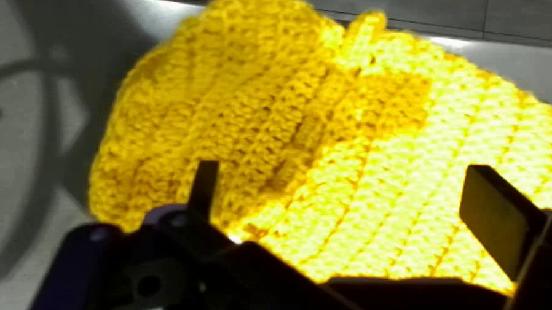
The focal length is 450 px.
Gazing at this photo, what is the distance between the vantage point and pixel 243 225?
18.0 centimetres

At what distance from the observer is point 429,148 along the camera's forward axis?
0.199 m

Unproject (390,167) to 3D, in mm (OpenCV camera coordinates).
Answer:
(48, 5, 194)

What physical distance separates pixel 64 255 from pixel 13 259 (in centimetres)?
17.7

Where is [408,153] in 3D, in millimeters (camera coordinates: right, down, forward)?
(57, -1, 197)

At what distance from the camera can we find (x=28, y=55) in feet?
0.761

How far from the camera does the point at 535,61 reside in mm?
279

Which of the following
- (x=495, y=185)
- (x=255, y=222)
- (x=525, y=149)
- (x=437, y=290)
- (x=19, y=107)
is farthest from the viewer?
(x=19, y=107)

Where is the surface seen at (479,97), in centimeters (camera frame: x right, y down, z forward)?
(9.0, -2.6, 20.2)

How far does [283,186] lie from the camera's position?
0.184 meters

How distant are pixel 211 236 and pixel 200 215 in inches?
0.55

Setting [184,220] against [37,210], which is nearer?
[184,220]

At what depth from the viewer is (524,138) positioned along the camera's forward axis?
8.00 inches

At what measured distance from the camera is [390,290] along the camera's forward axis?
9.6 cm

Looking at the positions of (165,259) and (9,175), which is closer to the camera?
(165,259)

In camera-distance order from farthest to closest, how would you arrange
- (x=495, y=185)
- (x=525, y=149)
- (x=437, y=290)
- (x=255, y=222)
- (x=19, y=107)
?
(x=19, y=107) → (x=525, y=149) → (x=255, y=222) → (x=495, y=185) → (x=437, y=290)

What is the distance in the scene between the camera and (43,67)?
9.21 inches

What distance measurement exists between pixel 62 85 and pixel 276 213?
5.54 inches

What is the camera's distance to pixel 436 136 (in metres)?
0.199

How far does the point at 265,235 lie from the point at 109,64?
131mm

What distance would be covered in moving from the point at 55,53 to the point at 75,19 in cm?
2.1

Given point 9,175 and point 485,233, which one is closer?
point 485,233

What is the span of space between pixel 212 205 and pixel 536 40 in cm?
144.7
